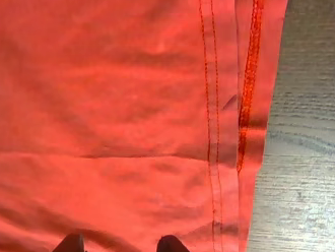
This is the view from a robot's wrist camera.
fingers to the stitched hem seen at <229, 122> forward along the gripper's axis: 13 centimeters
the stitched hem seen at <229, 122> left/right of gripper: Right
